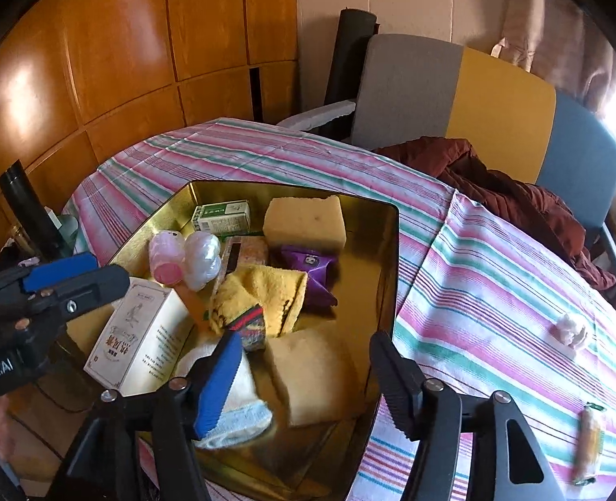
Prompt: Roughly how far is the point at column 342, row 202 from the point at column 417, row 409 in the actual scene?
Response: roughly 23.5 centimetres

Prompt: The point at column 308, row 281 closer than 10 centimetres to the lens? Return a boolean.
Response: false

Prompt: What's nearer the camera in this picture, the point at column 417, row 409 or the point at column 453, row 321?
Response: the point at column 417, row 409

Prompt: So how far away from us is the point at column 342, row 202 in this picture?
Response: roughly 27.2 centimetres

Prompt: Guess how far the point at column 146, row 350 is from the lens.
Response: roughly 14.2 centimetres

